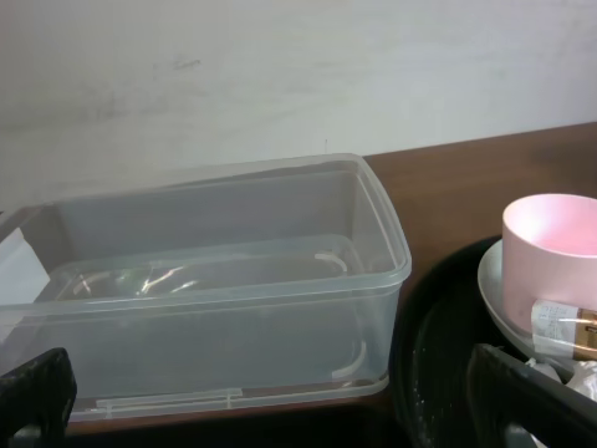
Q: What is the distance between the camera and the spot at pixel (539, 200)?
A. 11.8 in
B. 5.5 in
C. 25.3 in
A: A. 11.8 in
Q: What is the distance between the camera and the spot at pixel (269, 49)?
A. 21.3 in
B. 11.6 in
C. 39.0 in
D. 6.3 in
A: A. 21.3 in
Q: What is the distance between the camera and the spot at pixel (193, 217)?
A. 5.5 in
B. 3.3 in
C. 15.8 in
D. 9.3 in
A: C. 15.8 in
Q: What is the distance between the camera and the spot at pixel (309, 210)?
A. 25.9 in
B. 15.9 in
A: B. 15.9 in
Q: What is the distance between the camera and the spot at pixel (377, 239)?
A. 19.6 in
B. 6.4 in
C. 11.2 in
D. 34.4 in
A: C. 11.2 in
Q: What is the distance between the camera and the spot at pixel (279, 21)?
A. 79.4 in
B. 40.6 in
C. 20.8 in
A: C. 20.8 in
